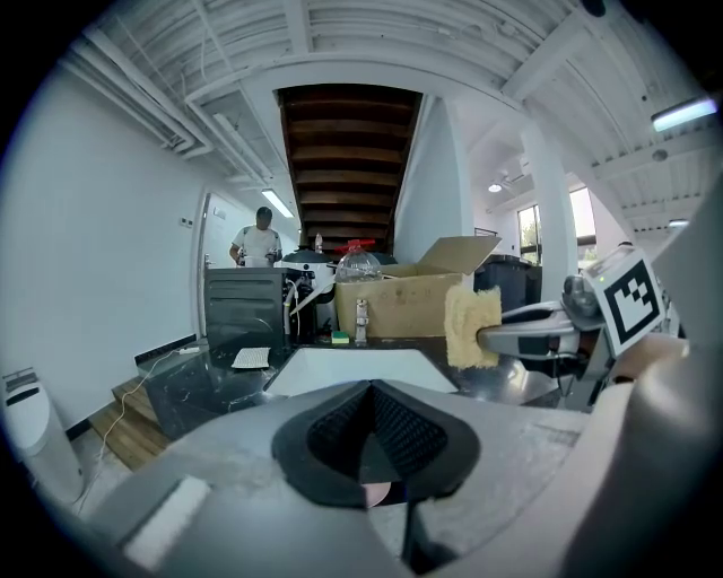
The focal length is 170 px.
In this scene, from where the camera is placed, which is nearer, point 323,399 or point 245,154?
point 323,399

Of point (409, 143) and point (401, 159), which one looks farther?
point (401, 159)

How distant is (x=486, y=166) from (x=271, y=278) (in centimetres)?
334.7

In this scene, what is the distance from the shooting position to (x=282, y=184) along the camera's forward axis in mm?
2606

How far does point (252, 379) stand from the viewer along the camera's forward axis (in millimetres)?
327

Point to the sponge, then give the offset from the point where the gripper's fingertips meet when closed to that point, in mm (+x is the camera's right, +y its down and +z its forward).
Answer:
(470,326), offset (107, -16, 57)

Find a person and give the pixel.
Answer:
(259,239)

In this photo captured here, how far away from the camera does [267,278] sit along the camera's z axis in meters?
0.79

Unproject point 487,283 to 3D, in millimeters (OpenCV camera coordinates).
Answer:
(831, -58, 1010)

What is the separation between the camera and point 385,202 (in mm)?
1975

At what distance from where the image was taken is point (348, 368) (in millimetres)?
473

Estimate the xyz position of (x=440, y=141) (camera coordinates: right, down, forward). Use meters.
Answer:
(0.608, -1.221, 1.042)

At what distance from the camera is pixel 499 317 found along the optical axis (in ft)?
0.53

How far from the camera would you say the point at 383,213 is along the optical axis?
7.200 ft

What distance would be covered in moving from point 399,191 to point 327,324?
1.69 metres

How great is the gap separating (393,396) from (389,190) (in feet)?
7.29

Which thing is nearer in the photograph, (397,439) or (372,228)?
(397,439)

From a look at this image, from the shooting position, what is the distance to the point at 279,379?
0.36m

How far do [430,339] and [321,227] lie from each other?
2.26 metres
